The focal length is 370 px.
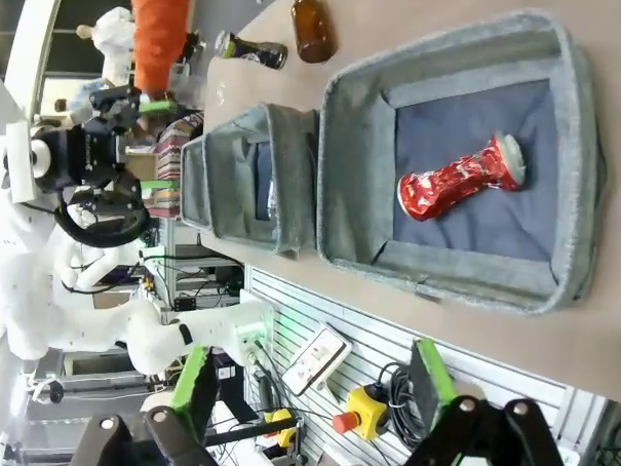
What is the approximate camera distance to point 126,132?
14.57 inches

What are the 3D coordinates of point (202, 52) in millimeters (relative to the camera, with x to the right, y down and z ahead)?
(-1362, -2303, 4165)

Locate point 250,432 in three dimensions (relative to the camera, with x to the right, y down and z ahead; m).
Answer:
(-0.117, 0.392, 0.644)

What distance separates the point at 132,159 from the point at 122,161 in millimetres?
2362

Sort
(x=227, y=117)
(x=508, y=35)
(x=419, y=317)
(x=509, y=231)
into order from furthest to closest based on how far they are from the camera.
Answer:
(x=227, y=117), (x=419, y=317), (x=509, y=231), (x=508, y=35)

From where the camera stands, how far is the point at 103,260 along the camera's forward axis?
2110mm

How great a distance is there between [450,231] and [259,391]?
0.871 m

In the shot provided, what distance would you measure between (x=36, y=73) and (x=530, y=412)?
6448 millimetres

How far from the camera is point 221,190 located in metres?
0.745

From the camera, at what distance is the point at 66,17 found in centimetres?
433.3

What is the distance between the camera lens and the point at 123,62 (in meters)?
4.108

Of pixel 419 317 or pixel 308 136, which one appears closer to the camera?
pixel 419 317

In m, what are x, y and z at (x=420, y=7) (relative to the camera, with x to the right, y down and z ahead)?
(0.136, -0.280, 0.383)

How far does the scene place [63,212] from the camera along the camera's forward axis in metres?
0.373

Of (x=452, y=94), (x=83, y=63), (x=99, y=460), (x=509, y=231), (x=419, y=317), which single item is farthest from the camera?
(x=83, y=63)

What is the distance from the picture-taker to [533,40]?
22.9 cm

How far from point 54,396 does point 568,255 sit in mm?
2614

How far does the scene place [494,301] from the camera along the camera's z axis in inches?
9.56

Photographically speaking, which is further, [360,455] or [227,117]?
[227,117]

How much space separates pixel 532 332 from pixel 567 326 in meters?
0.037

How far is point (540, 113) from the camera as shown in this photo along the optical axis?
269 mm

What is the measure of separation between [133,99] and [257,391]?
3.078ft

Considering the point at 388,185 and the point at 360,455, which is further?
the point at 360,455
